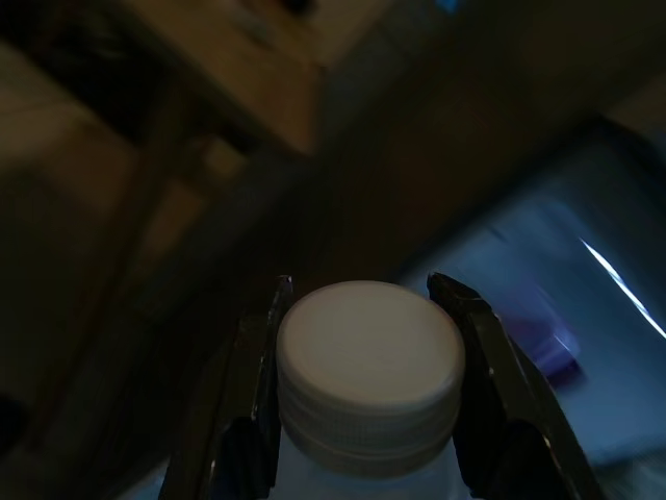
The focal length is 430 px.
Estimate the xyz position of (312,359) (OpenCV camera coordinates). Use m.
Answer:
(-0.004, 0.019, 0.073)

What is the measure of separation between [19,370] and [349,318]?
3.388 ft

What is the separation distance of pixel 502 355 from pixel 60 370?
2.951ft

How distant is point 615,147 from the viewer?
26.7cm

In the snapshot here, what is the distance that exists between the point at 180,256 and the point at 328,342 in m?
0.929

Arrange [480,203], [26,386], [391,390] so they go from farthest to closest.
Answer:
[26,386], [480,203], [391,390]

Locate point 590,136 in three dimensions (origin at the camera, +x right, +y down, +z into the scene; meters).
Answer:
(0.162, -0.071, 0.267)

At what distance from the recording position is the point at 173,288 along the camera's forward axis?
3.076 feet

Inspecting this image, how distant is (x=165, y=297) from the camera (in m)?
0.934

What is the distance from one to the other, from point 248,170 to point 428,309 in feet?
2.849

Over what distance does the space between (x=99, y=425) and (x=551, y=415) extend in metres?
1.005

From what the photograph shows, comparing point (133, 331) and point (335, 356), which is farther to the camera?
point (133, 331)

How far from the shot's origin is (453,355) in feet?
0.247

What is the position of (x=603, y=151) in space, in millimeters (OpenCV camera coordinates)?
(171, -62, 269)

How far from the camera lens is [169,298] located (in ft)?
3.036

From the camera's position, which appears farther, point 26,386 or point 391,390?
point 26,386

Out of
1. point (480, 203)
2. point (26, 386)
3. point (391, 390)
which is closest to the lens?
point (391, 390)

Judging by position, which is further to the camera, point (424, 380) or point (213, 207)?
point (213, 207)

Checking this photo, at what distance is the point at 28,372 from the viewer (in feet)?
2.815

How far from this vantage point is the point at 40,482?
0.801 m

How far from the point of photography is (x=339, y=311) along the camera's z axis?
8.3 cm

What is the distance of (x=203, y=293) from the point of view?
85.0cm

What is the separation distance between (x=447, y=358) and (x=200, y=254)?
2.943 ft
